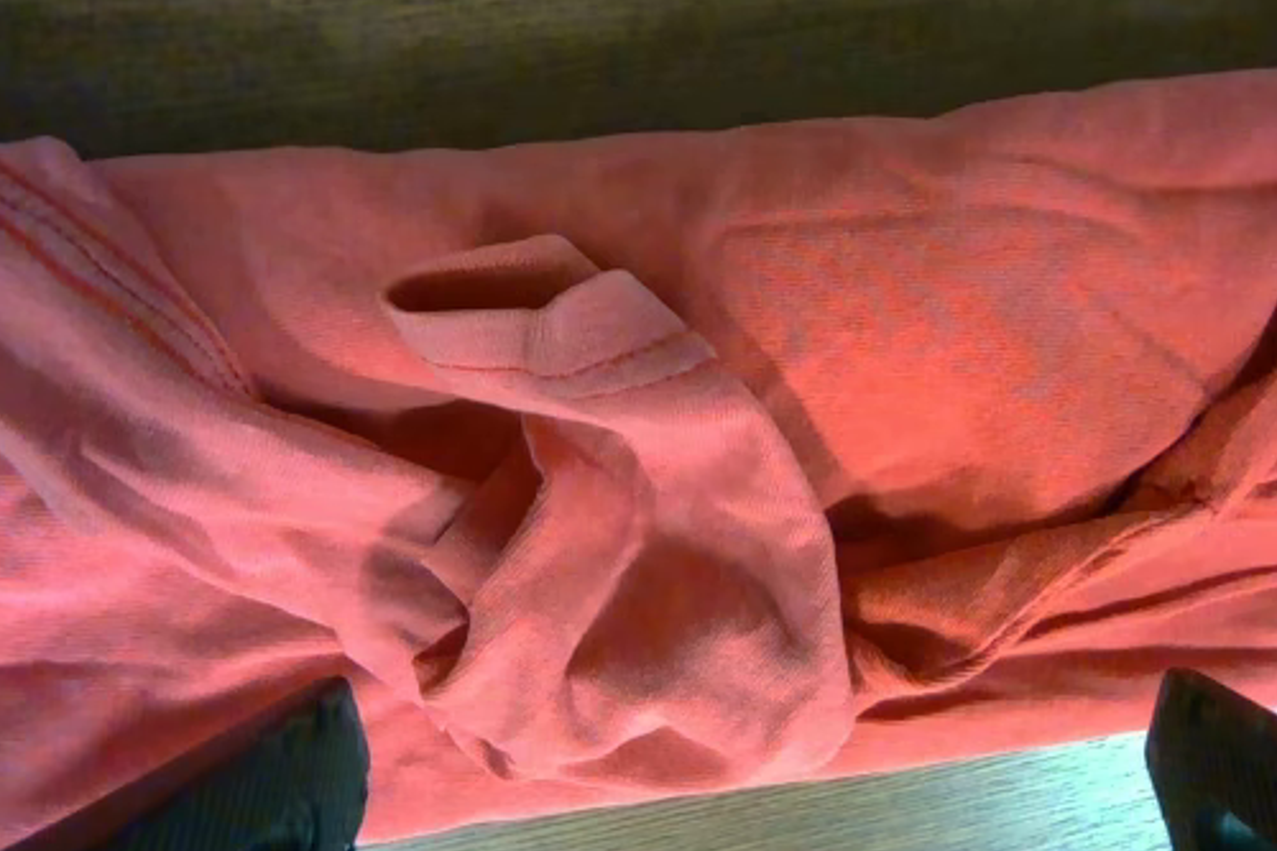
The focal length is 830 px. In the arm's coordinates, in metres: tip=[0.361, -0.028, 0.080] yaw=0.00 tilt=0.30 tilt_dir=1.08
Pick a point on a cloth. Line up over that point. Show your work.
Cloth: pixel (752, 451)
Spot straight below the gripper: (712, 550)
Offset right in the picture ~ 0.006 m
Offset up in the picture ~ 0.021 m
Picture right, in the arm's axes = (cos(yaw), sin(yaw)) = (cos(0.00), sin(0.00)) = (1.000, 0.000)
Picture up, in the arm's axes = (-sin(yaw), cos(yaw)) = (0.000, 1.000)
Move = offset right * picture right + offset up * picture up = 0.006 * (1.000, 0.000) + 0.021 * (0.000, 1.000) = (0.006, 0.021) m
New position = tip + move = (0.361, -0.028) + (0.006, 0.021) = (0.367, -0.007) m
Length of the move = sqrt(0.006**2 + 0.021**2) = 0.022 m
Lined up before moving (within 0.02 m)? 0.022 >= 0.02, so no
